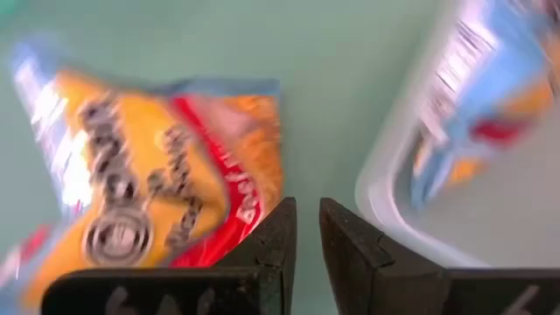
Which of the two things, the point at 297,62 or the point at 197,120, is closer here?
the point at 197,120

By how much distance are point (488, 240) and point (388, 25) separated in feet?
0.523

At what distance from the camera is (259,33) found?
0.189 metres

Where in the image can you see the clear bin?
(394, 185)

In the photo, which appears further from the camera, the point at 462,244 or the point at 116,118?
the point at 462,244

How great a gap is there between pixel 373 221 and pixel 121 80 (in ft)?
0.593

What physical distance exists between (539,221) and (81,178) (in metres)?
0.268

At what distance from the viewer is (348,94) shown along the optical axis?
0.618ft

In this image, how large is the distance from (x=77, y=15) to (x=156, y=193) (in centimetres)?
14.2

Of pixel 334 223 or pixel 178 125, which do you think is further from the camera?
pixel 178 125

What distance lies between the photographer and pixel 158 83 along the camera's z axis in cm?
17.7

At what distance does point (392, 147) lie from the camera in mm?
185

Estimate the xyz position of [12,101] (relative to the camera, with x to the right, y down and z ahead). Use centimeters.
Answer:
(-16.1, -3.6, 16.7)

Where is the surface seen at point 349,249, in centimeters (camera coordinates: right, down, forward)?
(1.7, 2.2, 7.1)

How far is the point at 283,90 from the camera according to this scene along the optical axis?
184 mm

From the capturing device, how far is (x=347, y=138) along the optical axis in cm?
18.4

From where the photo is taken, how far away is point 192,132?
0.446 feet

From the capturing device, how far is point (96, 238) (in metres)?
0.113
